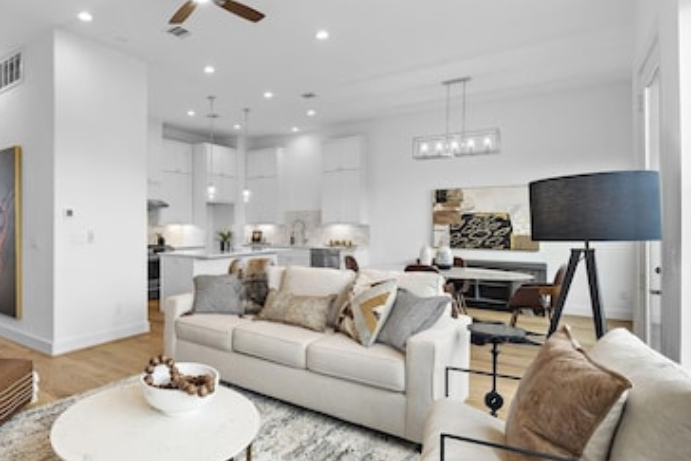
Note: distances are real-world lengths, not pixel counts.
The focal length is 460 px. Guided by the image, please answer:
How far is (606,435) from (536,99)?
6.27 m

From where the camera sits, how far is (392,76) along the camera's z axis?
5.93 meters

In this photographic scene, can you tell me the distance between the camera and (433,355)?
2671 mm

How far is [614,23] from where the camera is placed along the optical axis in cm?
476

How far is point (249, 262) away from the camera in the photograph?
5374 mm

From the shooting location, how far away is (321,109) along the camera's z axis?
7373 mm

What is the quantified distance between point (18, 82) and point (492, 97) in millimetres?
6108

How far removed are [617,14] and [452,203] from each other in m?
3.40

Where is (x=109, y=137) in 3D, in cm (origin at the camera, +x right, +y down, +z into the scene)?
(-244, -96, 432)

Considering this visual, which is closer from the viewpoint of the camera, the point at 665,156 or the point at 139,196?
the point at 665,156

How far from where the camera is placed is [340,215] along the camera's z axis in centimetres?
817

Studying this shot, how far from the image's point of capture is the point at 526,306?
5.32 meters

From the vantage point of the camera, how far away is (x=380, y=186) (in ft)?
26.5

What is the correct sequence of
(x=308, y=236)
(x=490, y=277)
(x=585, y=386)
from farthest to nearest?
(x=308, y=236) → (x=490, y=277) → (x=585, y=386)

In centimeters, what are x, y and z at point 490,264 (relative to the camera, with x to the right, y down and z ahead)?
(192, 47, 721)

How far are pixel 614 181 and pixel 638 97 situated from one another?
6.51 feet

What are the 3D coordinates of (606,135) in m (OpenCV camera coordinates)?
(3.19, -1.24, 6.79)

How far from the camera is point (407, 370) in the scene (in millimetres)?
2721

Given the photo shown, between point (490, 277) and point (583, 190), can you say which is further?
point (490, 277)

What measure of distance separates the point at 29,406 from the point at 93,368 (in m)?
0.85

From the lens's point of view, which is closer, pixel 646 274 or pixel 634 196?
pixel 634 196

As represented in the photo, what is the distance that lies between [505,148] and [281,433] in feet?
18.7

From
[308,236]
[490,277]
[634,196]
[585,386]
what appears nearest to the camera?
[585,386]
